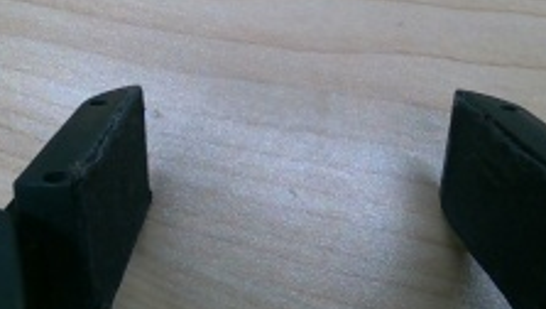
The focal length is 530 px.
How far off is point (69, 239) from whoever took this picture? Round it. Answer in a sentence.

The z-distance from the camera to point (69, 239) is 7 cm.

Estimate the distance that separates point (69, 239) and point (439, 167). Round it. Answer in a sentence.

Point (439, 167) lies at a distance from point (69, 239) of about 8 cm.

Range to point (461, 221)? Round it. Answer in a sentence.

From the viewpoint of this photo, point (461, 221) is 9 cm away.

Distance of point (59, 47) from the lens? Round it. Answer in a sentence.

Point (59, 47) has a depth from the camera of 12 cm.

